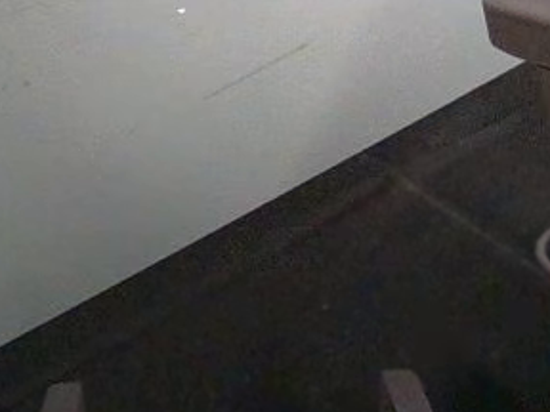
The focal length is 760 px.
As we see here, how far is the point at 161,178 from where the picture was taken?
74.5 centimetres

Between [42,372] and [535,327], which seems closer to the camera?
[535,327]

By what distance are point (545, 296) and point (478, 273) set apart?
3.3 cm

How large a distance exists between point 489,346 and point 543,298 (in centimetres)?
3.2

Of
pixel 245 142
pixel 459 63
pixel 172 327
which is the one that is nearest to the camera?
pixel 172 327

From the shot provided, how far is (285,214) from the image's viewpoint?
0.432m

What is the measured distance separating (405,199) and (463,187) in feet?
0.098

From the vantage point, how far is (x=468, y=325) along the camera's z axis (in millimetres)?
335

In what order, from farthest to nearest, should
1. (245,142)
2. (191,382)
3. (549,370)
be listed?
(245,142), (191,382), (549,370)

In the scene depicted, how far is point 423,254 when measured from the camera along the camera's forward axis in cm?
37.7

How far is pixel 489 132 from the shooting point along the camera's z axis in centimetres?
43.4

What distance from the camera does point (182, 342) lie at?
14.94 inches

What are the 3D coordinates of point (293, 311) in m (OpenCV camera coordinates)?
(0.008, 0.050, 0.373)

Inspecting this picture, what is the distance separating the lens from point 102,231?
0.743 metres

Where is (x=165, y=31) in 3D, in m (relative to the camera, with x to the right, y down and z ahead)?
(-0.102, -0.162, 0.682)

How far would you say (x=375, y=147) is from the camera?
1.475ft

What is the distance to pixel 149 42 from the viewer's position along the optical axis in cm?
68.0

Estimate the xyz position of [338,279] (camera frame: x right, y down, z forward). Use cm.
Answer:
(3.0, 3.5, 38.0)

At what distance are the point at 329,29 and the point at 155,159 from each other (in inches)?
8.57

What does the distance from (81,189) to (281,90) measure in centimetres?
22.2

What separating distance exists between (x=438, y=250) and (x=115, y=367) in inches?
6.57

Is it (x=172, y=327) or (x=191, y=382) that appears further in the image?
(x=172, y=327)
